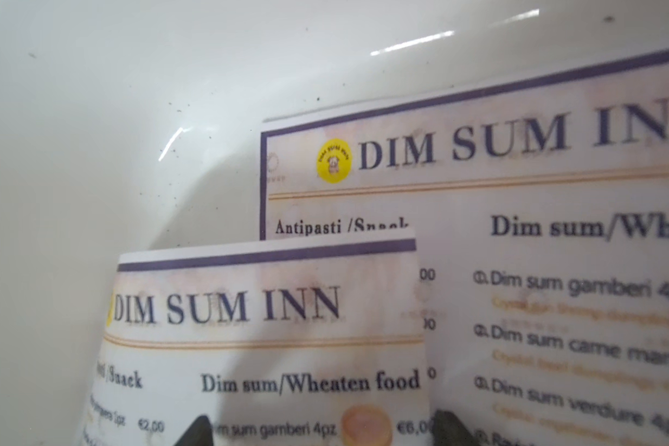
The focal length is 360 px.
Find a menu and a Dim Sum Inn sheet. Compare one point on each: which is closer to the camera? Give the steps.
Menu: pixel (270, 336), depth ≈ 10.6 cm
Dim Sum Inn sheet: pixel (631, 205), depth ≈ 8.0 cm
Depths: 8.0 < 10.6
Closer: Dim Sum Inn sheet
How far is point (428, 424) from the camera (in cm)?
9.7
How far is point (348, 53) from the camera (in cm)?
10.6
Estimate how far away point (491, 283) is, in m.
0.10
